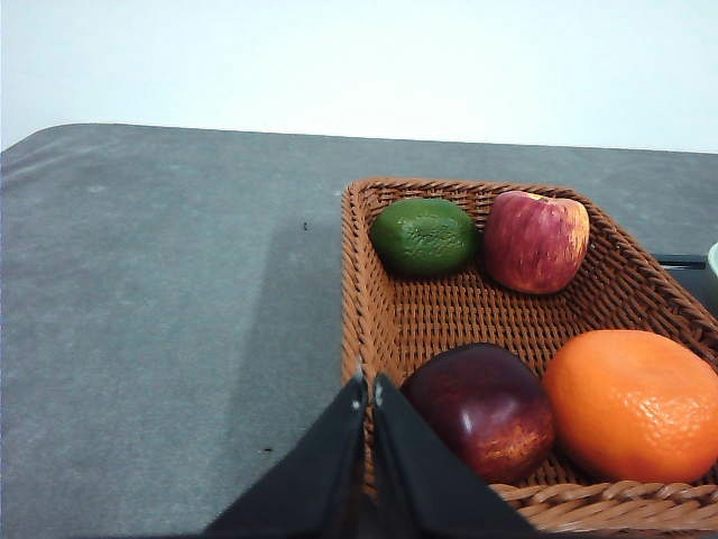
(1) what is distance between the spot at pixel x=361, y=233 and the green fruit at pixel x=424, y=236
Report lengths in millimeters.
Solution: 50 mm
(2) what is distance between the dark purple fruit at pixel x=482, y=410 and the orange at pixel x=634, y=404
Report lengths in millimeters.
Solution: 65 mm
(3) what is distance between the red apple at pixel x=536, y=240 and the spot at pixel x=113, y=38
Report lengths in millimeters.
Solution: 599 mm
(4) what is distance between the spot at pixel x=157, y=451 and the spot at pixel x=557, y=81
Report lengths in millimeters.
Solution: 669 mm
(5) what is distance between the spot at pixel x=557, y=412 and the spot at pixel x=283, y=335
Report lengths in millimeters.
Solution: 180 mm
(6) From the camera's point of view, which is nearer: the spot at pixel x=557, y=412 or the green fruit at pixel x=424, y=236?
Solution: the spot at pixel x=557, y=412
